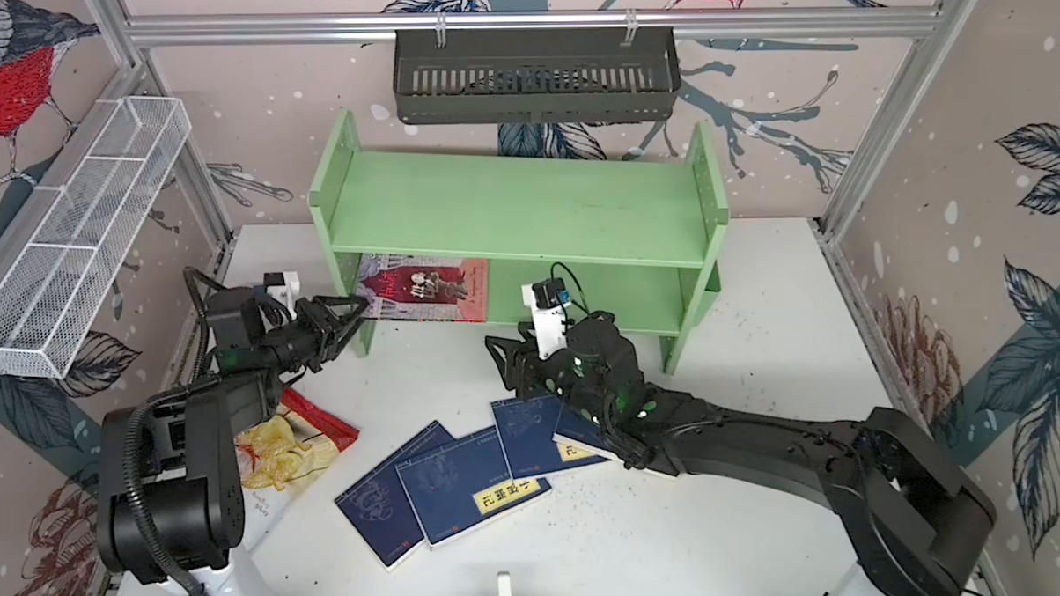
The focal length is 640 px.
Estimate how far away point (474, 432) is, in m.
0.946
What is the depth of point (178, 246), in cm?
113.2
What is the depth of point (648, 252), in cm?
81.5
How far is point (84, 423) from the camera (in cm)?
87.6
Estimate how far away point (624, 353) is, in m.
0.647
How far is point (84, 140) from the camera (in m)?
0.850
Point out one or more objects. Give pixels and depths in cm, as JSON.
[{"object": "leftmost blue book", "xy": [378, 506], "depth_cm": 87.6}, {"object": "white wire mesh tray", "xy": [53, 283], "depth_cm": 74.4}, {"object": "black hanging slotted basket", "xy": [442, 74], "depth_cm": 95.3}]
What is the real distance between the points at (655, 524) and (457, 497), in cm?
27.5
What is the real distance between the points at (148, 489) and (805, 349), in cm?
96.8
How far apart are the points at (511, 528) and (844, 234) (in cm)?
87.0
